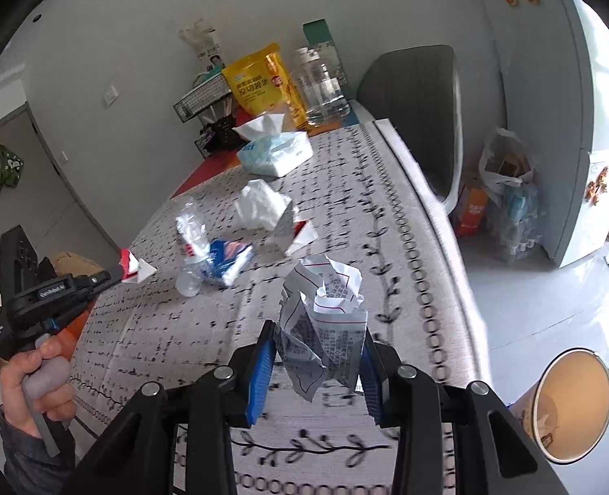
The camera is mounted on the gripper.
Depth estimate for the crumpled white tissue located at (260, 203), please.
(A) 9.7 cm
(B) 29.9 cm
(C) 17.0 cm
B

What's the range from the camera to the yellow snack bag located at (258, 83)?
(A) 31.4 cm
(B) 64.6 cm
B

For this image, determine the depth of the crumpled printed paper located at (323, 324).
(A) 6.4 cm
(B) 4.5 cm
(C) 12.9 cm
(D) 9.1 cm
D

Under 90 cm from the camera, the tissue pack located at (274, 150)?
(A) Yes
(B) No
A

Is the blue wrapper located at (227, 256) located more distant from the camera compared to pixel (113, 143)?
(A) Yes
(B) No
B

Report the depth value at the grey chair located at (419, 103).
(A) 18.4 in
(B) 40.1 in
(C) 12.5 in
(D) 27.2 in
D

